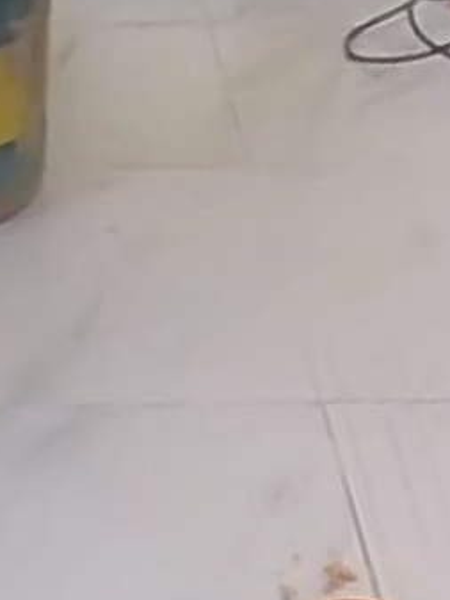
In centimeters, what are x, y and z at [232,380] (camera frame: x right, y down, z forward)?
(0.6, 6.9, 99.9)

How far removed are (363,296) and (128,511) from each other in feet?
1.217

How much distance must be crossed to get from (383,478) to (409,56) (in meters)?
0.715

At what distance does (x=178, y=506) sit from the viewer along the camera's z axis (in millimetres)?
881

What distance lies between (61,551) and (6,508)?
59 mm

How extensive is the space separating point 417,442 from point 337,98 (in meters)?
0.607

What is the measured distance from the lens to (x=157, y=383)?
98.7 centimetres

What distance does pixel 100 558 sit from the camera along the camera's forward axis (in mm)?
834

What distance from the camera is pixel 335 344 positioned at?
3.455ft

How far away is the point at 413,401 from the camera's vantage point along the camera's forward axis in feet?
3.280

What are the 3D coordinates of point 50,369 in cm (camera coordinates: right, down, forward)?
(-14.8, 5.9, 97.5)

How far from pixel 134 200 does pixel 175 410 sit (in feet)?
0.888

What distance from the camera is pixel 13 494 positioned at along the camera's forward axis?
34.44 inches

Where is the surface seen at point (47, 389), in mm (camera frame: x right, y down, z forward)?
(-149, 75, 962)

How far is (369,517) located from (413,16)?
0.826 m

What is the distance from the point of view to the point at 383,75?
4.753ft

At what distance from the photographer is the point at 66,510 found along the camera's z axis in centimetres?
86.9

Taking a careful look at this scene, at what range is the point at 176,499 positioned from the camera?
0.885 m
